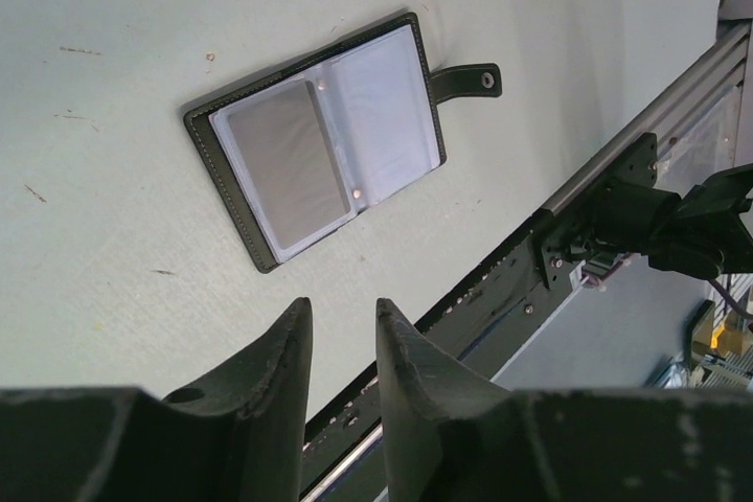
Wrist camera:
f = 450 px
the grey card at (288,167) left or right of hand - Left.
required lateral move for the card holder at (320,146) - Left.
camera-to-grey card at (288,167) distance - 0.256 metres.
forward TCP travel left to the card holder at (320,146) - 0.134 metres.
